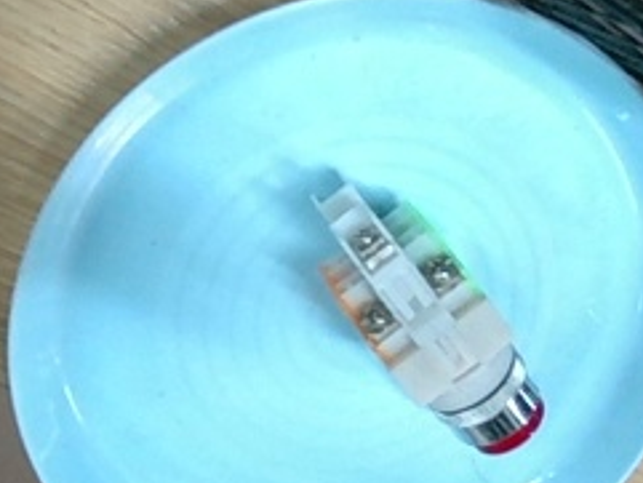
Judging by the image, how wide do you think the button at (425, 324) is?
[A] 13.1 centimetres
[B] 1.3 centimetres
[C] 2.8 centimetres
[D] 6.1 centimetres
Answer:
[C] 2.8 centimetres
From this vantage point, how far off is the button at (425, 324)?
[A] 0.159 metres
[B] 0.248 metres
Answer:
[B] 0.248 metres
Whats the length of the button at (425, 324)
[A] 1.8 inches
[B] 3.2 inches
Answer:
[B] 3.2 inches
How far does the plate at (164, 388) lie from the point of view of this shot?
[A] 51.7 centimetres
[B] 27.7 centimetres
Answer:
[B] 27.7 centimetres
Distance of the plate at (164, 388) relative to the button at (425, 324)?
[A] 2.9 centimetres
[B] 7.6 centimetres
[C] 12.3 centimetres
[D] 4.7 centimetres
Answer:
[B] 7.6 centimetres
